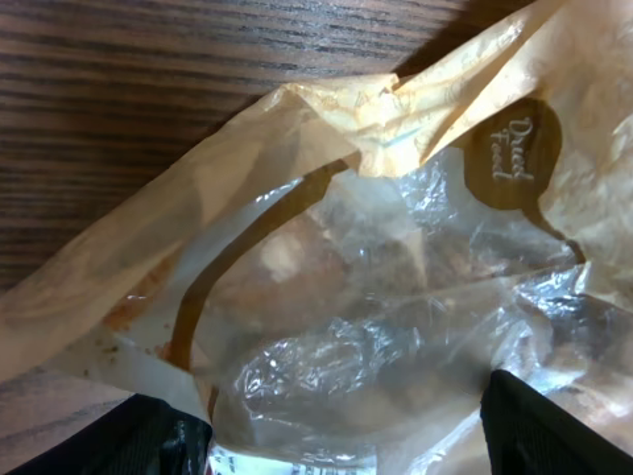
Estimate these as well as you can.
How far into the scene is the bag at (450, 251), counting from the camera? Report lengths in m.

0.105 m

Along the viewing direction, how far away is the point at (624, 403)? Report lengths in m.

0.114 m

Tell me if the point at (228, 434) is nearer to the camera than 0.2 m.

yep

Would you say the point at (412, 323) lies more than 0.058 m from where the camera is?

yep

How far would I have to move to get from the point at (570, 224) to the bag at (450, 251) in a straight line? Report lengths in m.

0.029 m

